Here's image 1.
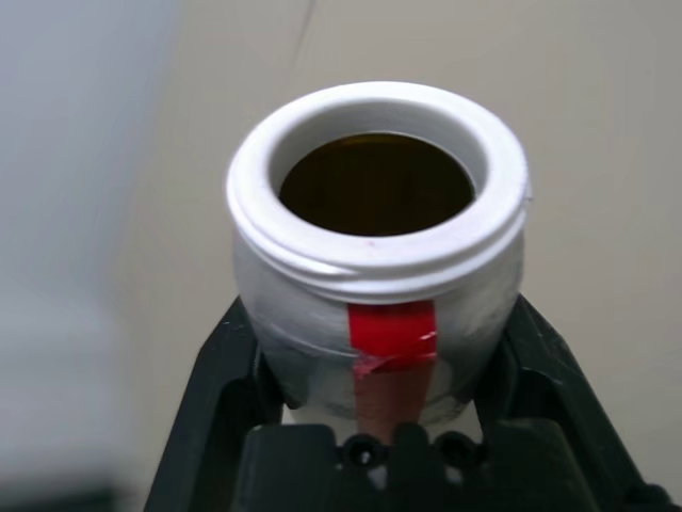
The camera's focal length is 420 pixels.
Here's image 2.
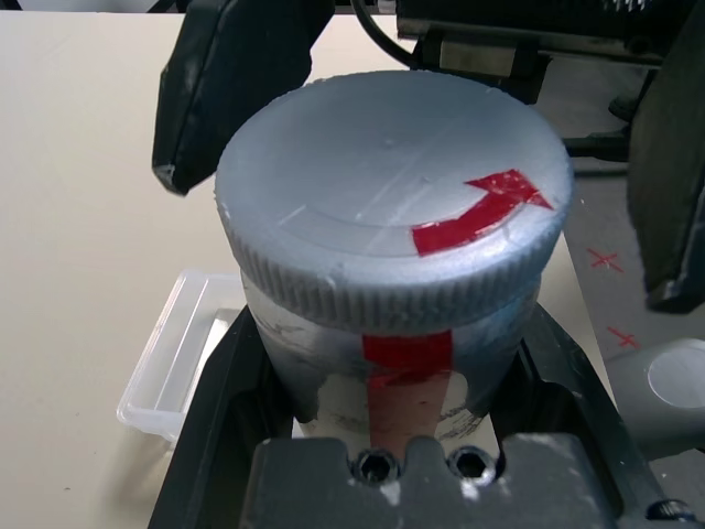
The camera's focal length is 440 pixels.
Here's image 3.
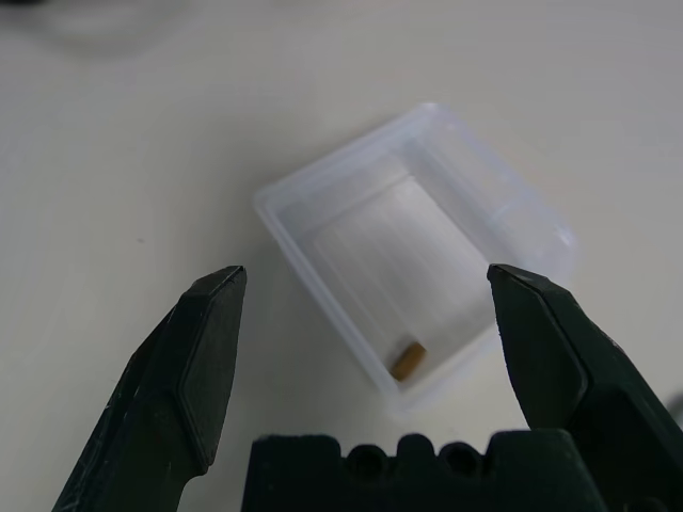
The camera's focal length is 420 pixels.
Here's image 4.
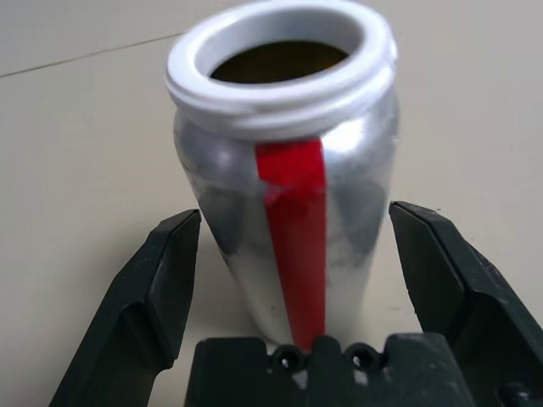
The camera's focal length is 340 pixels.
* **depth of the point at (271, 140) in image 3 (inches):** 9.8
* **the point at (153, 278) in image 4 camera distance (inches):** 3.3
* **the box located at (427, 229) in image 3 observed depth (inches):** 8.8
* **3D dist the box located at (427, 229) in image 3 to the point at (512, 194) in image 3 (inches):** 2.2
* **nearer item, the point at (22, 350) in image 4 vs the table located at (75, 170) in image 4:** point at (22, 350) in image 4
